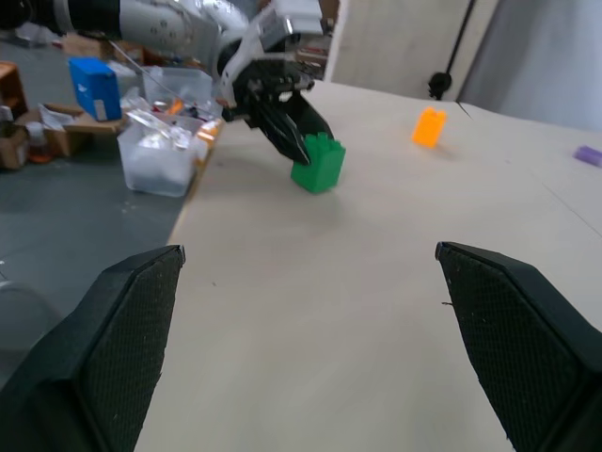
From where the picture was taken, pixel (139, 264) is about 3 in away.
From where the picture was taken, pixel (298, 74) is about 13 in away.
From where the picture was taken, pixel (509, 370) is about 3 in away.
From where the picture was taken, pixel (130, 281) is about 3 in away.
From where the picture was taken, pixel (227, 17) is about 13 in away.
